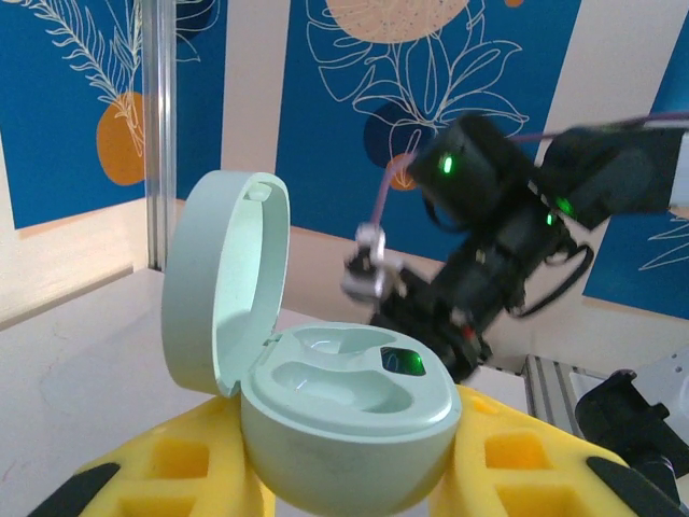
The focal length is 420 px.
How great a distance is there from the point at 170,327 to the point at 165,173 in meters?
0.816

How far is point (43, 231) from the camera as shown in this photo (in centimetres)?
62.6

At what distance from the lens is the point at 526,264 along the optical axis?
1.003 feet

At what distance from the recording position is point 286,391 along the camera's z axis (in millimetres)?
71

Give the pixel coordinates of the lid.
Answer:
[221,280]

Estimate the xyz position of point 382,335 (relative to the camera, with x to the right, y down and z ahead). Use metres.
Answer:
(0.009, 0.018, 0.097)

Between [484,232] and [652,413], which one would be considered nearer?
[484,232]

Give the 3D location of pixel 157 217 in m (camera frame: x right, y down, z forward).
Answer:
(-0.370, -0.081, 0.833)

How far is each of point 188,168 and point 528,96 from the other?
0.603 metres

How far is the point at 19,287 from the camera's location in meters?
0.611

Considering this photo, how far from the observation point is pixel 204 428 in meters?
0.073

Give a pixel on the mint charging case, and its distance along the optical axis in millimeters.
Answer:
[345,432], 63 millimeters

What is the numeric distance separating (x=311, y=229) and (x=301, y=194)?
66 mm

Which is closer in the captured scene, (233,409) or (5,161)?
(233,409)

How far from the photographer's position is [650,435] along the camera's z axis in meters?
0.342

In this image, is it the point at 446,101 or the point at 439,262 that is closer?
the point at 446,101

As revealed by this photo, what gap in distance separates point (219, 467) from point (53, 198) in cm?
71.4

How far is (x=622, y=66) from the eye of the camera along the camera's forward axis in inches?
22.11

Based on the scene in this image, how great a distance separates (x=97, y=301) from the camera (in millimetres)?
684
